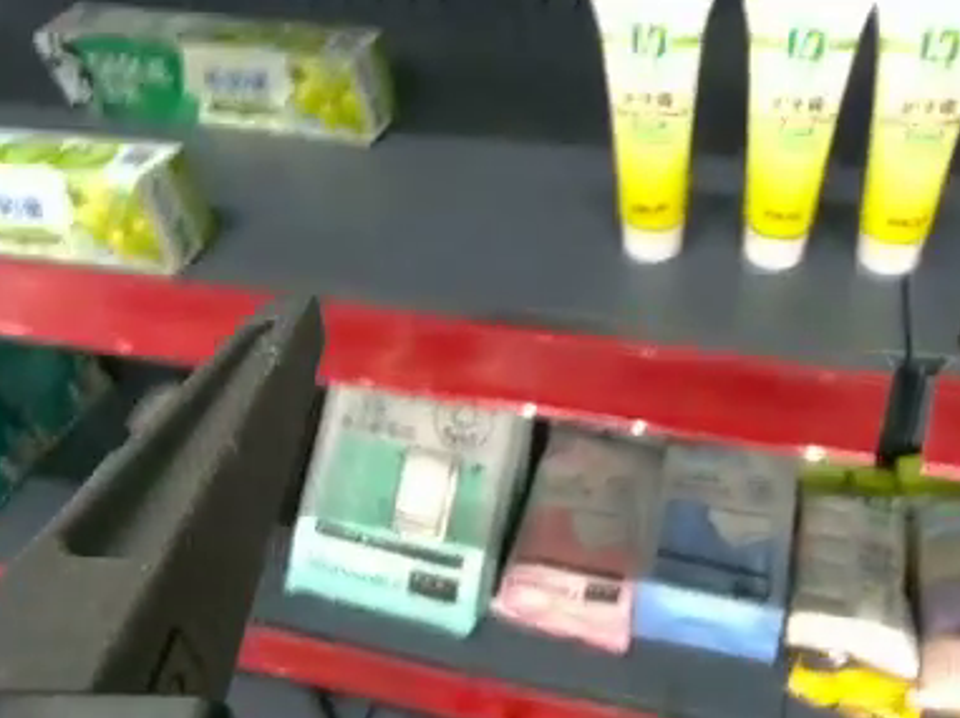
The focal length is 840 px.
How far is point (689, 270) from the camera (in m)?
0.378
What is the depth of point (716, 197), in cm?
42.0
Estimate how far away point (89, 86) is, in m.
0.514
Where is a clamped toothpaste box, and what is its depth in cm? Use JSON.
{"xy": [714, 588], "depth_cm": 66.8}
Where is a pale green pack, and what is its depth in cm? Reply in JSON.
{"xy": [154, 66], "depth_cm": 48.7}
